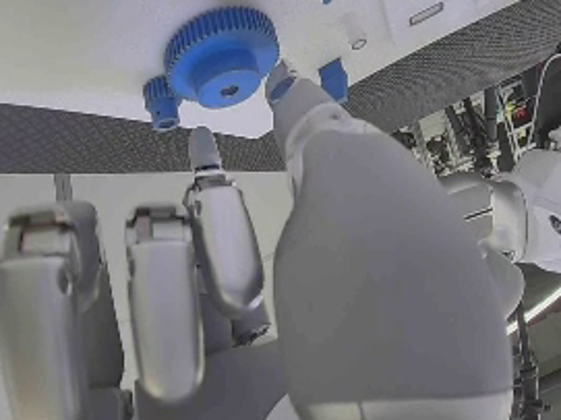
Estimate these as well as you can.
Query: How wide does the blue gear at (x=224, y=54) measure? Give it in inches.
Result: 2.3 inches
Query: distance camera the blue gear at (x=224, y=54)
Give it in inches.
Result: 5.1 inches
